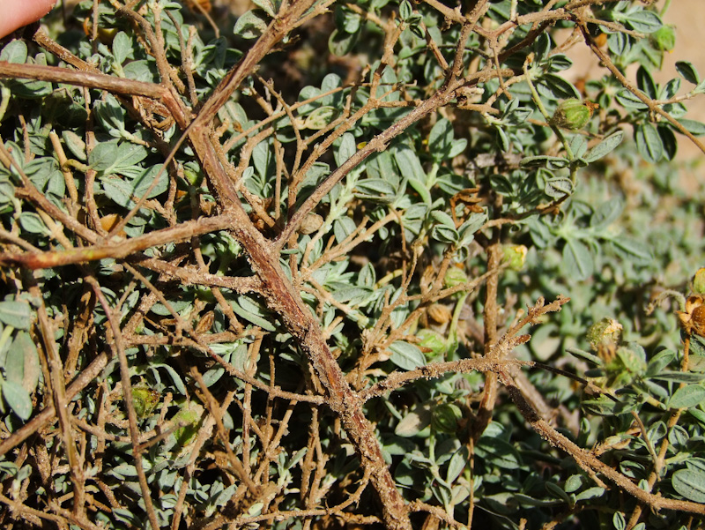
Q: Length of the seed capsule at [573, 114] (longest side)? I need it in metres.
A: 0.013 metres
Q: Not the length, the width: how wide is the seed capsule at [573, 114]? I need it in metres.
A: 0.008 metres
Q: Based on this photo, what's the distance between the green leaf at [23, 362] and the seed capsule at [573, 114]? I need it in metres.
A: 0.145 metres
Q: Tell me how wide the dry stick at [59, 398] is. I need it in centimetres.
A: 0.3 centimetres
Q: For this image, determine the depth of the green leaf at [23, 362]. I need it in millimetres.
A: 174 millimetres
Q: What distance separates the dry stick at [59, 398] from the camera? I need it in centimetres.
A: 17.3 centimetres
